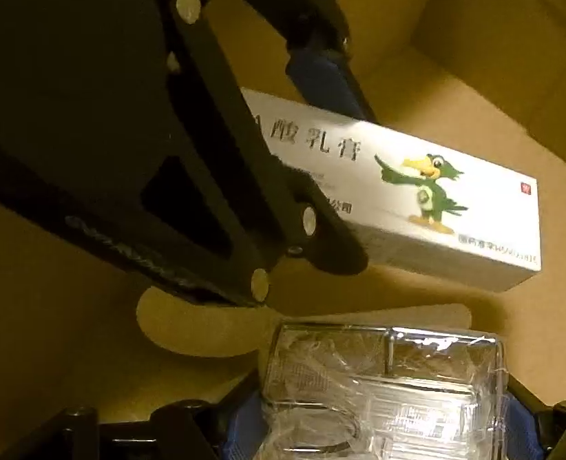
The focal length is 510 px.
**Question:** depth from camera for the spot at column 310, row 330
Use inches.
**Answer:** About 5.7 inches

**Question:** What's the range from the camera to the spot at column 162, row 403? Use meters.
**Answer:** About 0.215 meters

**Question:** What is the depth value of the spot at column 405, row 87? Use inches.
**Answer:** About 12.3 inches

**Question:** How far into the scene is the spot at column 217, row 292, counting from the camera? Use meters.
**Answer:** About 0.101 meters

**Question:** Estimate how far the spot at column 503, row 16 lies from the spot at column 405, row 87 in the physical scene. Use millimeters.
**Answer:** About 78 millimeters

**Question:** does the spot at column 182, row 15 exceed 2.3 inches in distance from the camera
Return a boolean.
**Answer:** True

